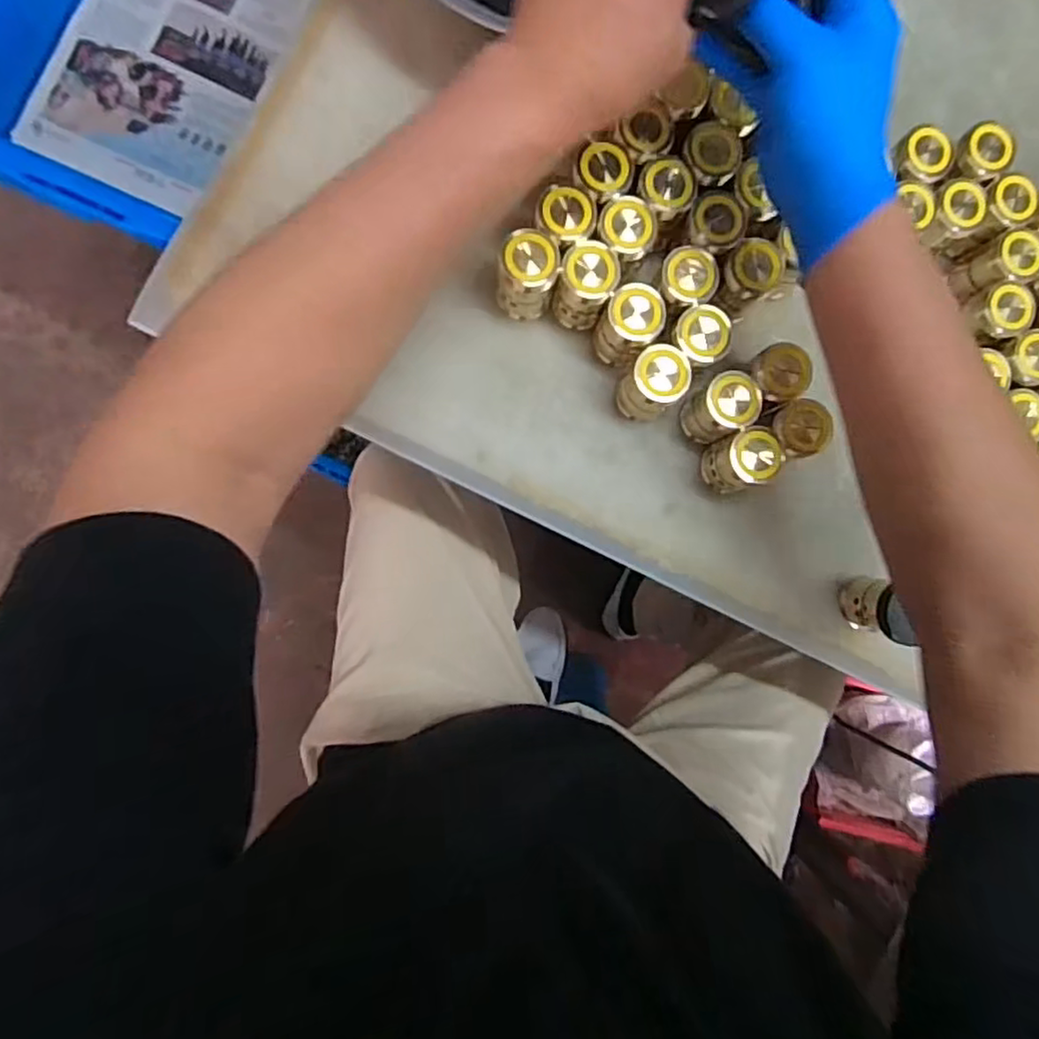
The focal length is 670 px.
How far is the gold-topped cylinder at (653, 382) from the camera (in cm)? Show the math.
Opposite edges: (621, 415), (683, 353)
Actual size ≈ 6.0 cm
Size in pixels = sqrt((683 - 621)^2 + (415 - 353)^2) = 88 px
Depth = focal length * actual size / size in pixels = 670 * 6.0 / 88 = 45.7 cm
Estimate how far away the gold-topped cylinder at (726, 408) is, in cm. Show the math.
Opposite edges: (680, 426), (759, 387)
Actual size ≈ 6.2 cm
Size in pixels = sqrt((759 - 680)^2 + (426 - 387)^2) = 88 px
Depth = focal length * actual size / size in pixels = 670 * 6.2 / 88 = 47.2 cm
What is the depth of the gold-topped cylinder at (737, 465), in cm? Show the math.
Opposite edges: (702, 480), (779, 444)
Actual size ≈ 6.0 cm
Size in pixels = sqrt((779 - 702)^2 + (480 - 444)^2) = 85 px
Depth = focal length * actual size / size in pixels = 670 * 6.0 / 85 = 47.3 cm
